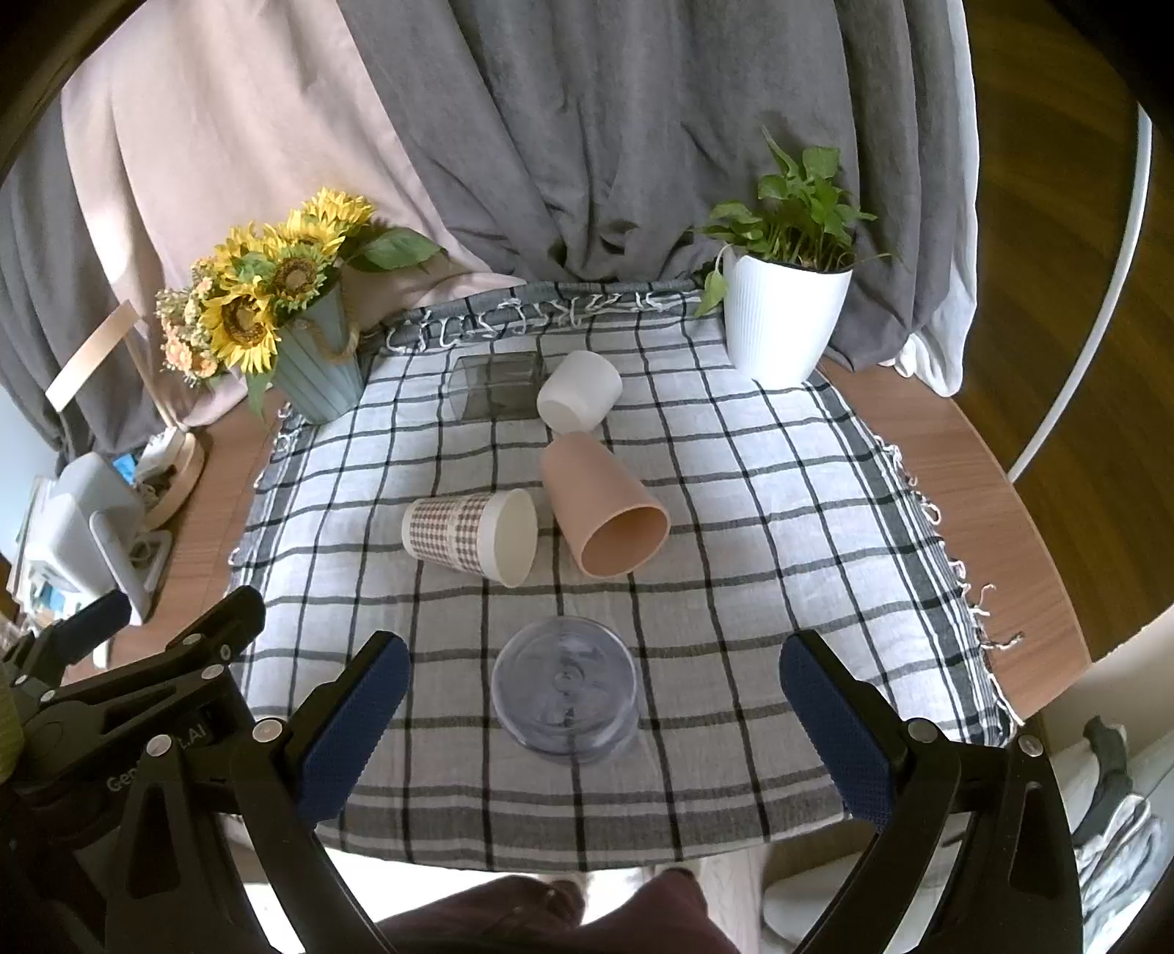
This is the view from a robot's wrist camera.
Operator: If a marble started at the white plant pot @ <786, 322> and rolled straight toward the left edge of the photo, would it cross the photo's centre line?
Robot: yes
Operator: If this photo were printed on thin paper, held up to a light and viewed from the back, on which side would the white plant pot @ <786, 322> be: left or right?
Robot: left
